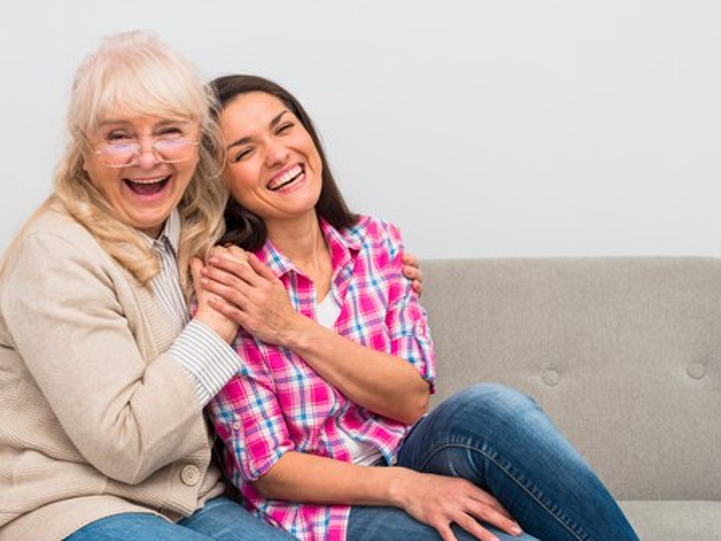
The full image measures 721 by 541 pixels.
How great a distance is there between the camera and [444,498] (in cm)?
177

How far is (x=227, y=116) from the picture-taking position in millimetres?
1944

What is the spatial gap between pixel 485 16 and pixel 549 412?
0.85 m

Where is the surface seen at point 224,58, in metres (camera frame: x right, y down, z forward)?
(-0.28, -0.44, 2.46)

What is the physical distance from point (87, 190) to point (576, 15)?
1227mm

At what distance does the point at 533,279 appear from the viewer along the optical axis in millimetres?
2344

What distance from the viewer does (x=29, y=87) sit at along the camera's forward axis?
2.44 m

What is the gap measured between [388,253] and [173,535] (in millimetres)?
699

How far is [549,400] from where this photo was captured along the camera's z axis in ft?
7.55

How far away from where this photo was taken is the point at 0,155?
247 centimetres

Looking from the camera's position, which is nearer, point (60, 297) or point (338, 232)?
point (60, 297)

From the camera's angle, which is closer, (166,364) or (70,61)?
(166,364)

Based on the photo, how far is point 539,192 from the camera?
2.61 metres

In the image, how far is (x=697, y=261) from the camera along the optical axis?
2.38 meters

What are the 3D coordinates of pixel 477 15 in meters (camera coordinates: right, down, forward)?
(0.25, -0.54, 2.53)

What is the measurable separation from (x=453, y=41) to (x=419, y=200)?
0.35 metres

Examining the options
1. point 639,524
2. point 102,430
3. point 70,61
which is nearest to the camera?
point 102,430

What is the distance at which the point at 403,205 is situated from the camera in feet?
8.47

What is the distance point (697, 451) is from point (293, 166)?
962 mm

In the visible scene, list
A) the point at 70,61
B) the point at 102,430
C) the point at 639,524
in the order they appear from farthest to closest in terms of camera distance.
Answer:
the point at 70,61
the point at 639,524
the point at 102,430

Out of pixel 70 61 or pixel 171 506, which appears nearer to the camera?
pixel 171 506

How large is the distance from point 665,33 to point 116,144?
4.44 ft

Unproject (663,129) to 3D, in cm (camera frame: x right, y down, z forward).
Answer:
(67, -31, 262)
